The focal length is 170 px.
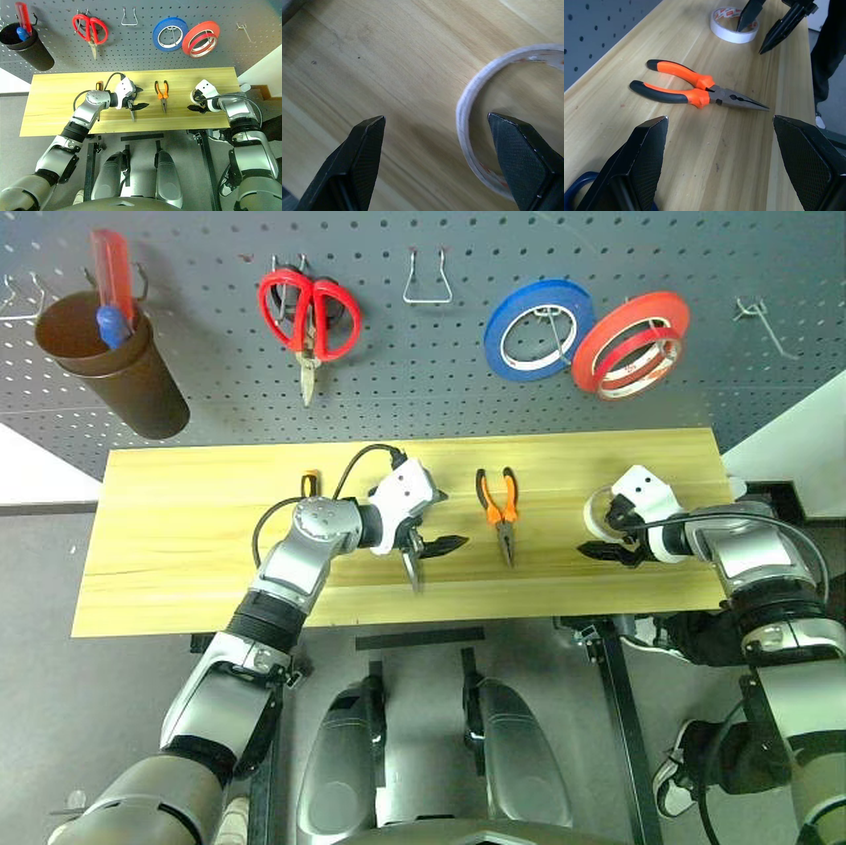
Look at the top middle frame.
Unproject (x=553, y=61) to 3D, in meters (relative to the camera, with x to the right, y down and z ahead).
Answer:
(0.079, -0.026, 0.103)

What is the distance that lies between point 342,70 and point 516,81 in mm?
115

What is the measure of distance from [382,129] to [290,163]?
88mm

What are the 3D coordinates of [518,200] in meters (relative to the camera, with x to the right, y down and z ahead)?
(0.041, 0.041, 0.073)

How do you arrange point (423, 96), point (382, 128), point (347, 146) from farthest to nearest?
point (423, 96), point (382, 128), point (347, 146)

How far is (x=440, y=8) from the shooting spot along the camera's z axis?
11.1 centimetres

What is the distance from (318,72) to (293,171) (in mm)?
76

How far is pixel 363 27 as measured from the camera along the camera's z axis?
0.12 meters

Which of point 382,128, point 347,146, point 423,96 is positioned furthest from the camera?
point 423,96

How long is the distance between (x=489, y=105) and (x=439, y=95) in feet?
0.10

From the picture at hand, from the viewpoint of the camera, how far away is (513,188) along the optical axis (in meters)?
0.08

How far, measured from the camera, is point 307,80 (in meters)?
0.12

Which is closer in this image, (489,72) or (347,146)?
(347,146)

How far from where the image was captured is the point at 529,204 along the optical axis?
0.07 metres

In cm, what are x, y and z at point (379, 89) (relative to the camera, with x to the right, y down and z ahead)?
(-2.8, -1.1, 11.8)

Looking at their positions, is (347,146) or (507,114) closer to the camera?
(347,146)

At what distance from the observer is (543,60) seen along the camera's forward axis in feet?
0.34

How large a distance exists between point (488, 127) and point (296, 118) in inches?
5.25

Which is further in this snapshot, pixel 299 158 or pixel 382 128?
pixel 299 158

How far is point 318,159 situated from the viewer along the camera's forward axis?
124mm

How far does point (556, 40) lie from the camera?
10.4cm

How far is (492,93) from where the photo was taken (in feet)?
0.36
